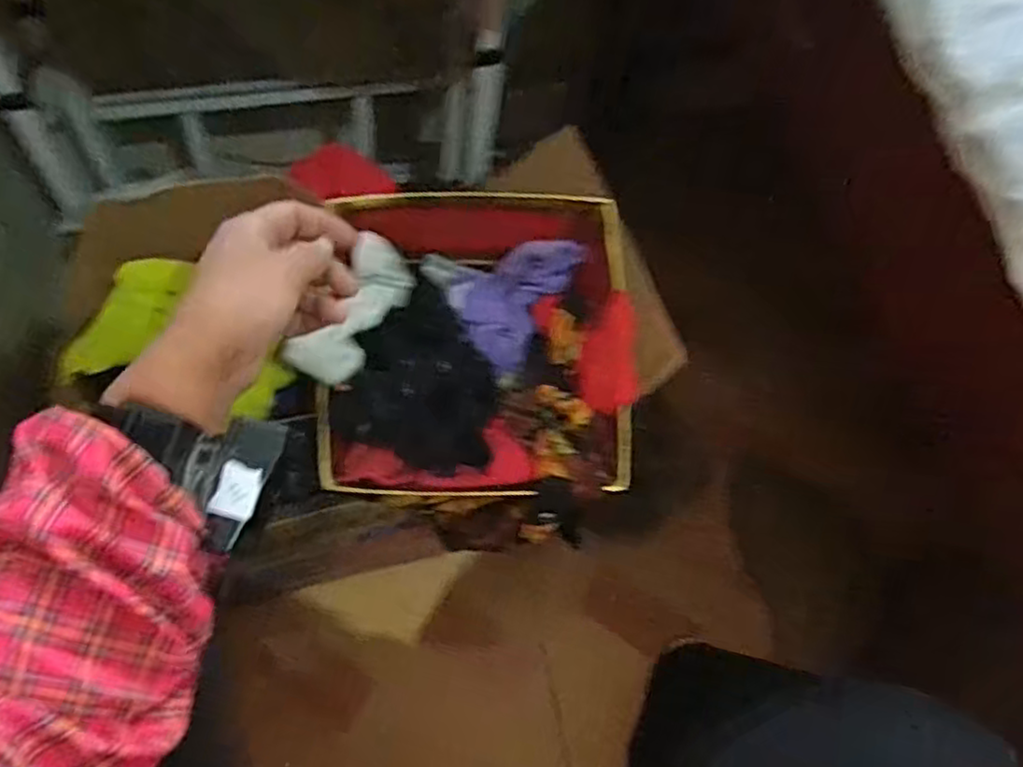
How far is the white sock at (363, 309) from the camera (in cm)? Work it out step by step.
Edges: (395, 247), (310, 377)
Actual size: about 12.0 cm
Apparent size = sqrt((395 - 310)^2 + (377 - 247)^2) = 155 px
Focal length: about 700 px
Depth = focal length * actual size / apparent size = 700 * 12.0 / 155 = 54.2 cm
